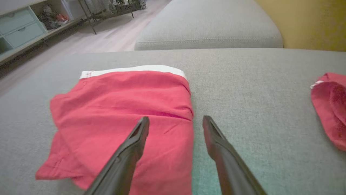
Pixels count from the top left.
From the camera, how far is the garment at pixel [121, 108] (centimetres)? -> 14.8 cm.
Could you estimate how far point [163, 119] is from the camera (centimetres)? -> 13.6 cm.
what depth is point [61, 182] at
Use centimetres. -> 15.2 cm.
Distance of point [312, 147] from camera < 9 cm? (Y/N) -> N.
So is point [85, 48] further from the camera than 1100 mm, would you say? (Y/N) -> Y.
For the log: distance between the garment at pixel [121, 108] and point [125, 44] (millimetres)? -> 1547 mm.
